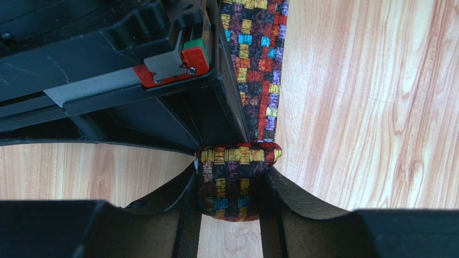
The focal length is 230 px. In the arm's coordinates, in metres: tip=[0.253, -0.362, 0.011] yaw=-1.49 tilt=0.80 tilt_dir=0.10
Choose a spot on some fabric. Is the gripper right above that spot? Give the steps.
Fabric: pixel (233, 166)
Spot straight below the gripper: (231, 160)
Offset right in the image ≈ 0.002 m
Offset up in the image ≈ 0.005 m (measured parallel to the ground, though from here the point appears below the landing spot)
Image right, in the arm's axes = (cos(yaw), sin(yaw)) = (cos(-1.49), sin(-1.49)) = (0.081, -0.997)
Image up, in the arm's axes = (-sin(yaw), cos(yaw)) = (0.997, 0.081)
Move = offset right × image right + offset up × image up = 0.002 × (0.081, -0.997) + 0.005 × (0.997, 0.081) = (0.005, -0.002) m
Target = tip + move = (0.253, -0.362) + (0.005, -0.002) = (0.258, -0.364) m
Length of the move = √(0.005² + (-0.002)²) = 0.005 m
Lined up (within 0.02 m)? 0.005 < 0.02, so yes
